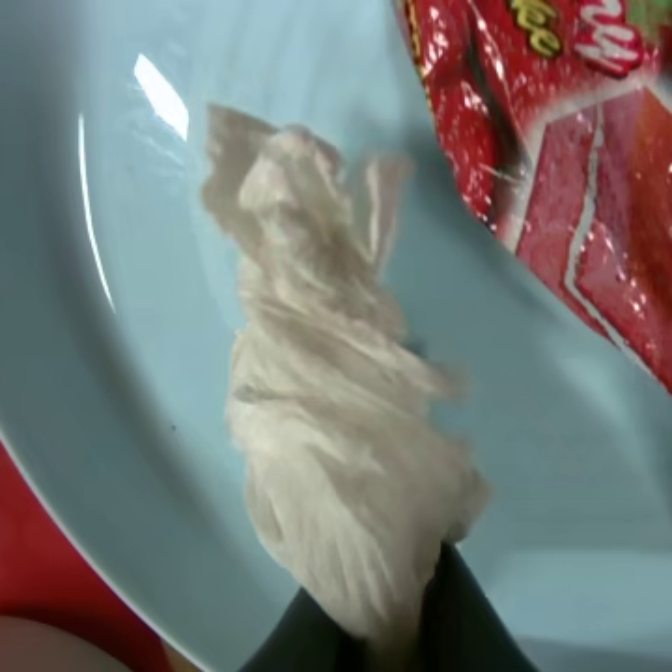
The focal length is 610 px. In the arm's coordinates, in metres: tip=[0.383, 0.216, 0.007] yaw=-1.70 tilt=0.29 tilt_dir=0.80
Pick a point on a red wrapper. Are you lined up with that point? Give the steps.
Red wrapper: at (650, 120)
Spot straight below the gripper: (395, 539)
Offset right in the picture ≈ 0.032 m
Offset up in the picture ≈ 0.064 m
Picture right, in the arm's axes = (cos(yaw), sin(yaw)) = (cos(-1.70), sin(-1.70)) = (-0.129, -0.992)
Picture up, in the arm's axes = (-sin(yaw), cos(yaw)) = (0.992, -0.129)
Move = offset right × picture right + offset up × picture up = 0.032 × (-0.129, -0.992) + 0.064 × (0.992, -0.129) = (0.059, -0.040) m
New position = tip + move = (0.383, 0.216) + (0.059, -0.040) = (0.442, 0.176) m
Length of the move = √(0.059² + (-0.040)²) = 0.071 m
Lined up (within 0.02 m)? 0.071 ≥ 0.02, so no
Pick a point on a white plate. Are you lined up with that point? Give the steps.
White plate: at (49, 92)
Spot straight below the gripper: (395, 539)
Offset right in the picture ≈ -0.054 m
Offset up in the picture ≈ 0.070 m
Picture right, in the arm's axes = (cos(yaw), sin(yaw)) = (cos(-1.70), sin(-1.70)) = (-0.129, -0.992)
Picture up, in the arm's axes = (-sin(yaw), cos(yaw)) = (0.992, -0.129)
Move = offset right × picture right + offset up × picture up = -0.054 × (-0.129, -0.992) + 0.070 × (0.992, -0.129) = (0.076, 0.045) m
New position = tip + move = (0.383, 0.216) + (0.076, 0.045) = (0.459, 0.261) m
Length of the move = √(0.076² + 0.045²) = 0.088 m
Lined up (within 0.02 m)? 0.088 ≥ 0.02, so no
